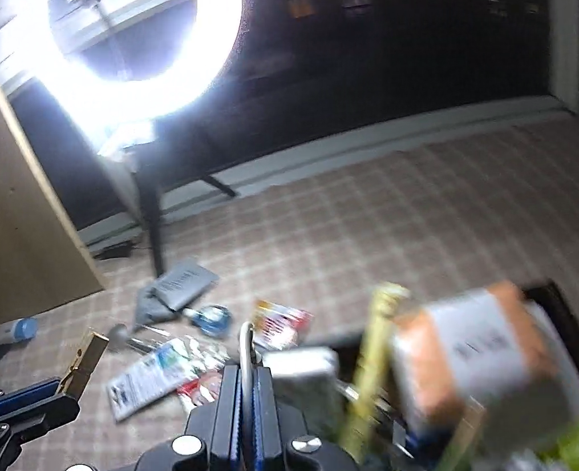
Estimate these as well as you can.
| farthest of point x=35, y=53 and point x=183, y=196 | point x=183, y=196 |
| point x=88, y=44 depth from viewpoint | 0.33 m |
| point x=269, y=425 depth from viewpoint | 0.08 m |
